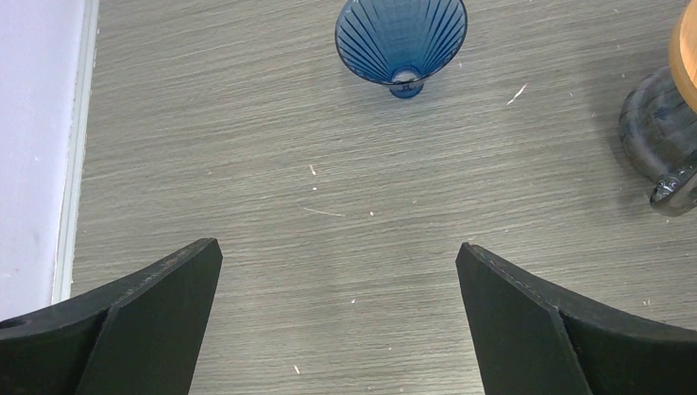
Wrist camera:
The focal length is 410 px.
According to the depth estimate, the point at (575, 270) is 0.30 metres from the camera.
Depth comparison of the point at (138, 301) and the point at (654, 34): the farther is the point at (654, 34).
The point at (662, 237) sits 0.30 metres from the camera.
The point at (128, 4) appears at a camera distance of 0.47 metres.
